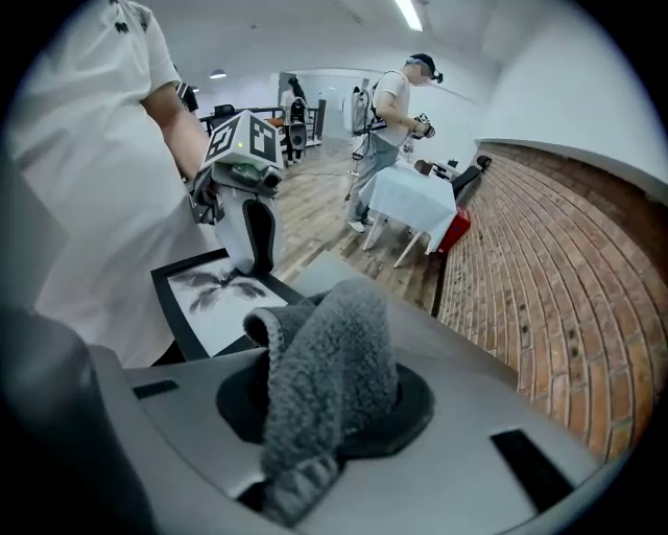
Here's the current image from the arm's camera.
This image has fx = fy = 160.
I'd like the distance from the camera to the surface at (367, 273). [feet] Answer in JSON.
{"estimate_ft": 5}
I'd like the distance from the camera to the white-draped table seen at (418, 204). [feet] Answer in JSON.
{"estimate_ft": 3}
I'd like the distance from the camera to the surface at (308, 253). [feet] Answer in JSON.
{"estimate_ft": 5}
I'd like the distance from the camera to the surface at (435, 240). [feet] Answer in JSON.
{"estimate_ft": 3}
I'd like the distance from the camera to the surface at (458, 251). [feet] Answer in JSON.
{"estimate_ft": 5}
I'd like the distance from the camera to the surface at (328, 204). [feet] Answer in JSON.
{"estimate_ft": 7}
